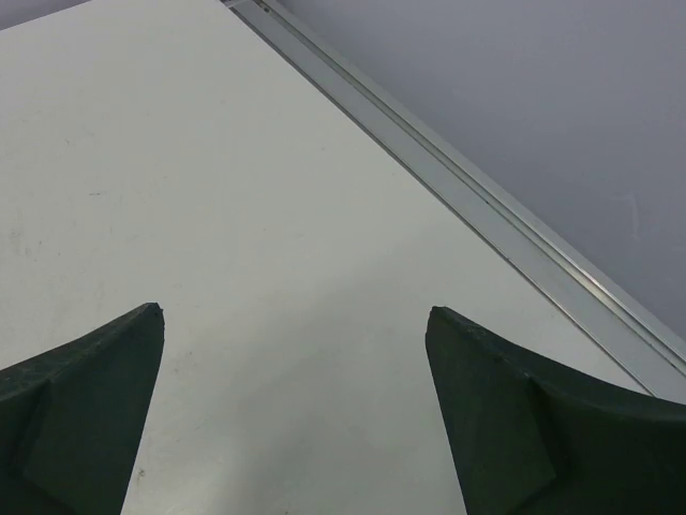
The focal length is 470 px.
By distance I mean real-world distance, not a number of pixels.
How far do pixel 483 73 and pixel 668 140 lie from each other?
4.73 inches

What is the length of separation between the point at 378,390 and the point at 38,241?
0.23 meters

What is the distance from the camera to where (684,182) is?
0.25 meters

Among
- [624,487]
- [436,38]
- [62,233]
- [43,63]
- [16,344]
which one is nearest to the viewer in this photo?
[624,487]

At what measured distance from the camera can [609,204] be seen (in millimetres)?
291

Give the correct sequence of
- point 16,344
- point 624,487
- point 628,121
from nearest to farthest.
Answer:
point 624,487 < point 16,344 < point 628,121

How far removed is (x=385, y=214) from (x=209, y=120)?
0.509 ft

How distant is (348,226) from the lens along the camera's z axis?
0.29 metres

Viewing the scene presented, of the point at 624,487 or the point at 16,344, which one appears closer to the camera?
the point at 624,487

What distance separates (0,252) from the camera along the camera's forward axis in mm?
271

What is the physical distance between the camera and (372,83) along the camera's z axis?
393 mm

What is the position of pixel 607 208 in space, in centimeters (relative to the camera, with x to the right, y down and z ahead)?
(16.0, -3.0, 29.5)

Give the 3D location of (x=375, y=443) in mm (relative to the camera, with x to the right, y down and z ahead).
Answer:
(15, 88, 221)

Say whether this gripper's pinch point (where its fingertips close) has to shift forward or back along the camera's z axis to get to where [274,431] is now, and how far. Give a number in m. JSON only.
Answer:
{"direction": "forward", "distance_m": 0.073}

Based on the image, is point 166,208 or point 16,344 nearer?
point 16,344

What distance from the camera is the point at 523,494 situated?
3.49 inches

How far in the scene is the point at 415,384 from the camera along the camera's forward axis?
238 millimetres

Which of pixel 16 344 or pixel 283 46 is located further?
pixel 283 46

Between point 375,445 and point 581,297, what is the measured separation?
0.15 m

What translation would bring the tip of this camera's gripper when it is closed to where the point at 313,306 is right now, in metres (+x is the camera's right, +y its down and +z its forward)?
(-0.001, 0.009, 0.112)

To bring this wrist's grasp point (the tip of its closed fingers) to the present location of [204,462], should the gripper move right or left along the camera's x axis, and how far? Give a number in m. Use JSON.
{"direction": "left", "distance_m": 0.049}

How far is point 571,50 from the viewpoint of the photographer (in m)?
0.27

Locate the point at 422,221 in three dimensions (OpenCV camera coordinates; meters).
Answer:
(0.050, -0.023, 0.298)

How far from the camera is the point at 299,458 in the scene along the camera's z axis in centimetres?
21.5

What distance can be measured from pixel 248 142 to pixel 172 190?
2.62 inches

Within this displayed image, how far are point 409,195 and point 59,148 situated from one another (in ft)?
0.84

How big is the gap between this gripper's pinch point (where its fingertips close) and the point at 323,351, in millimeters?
103
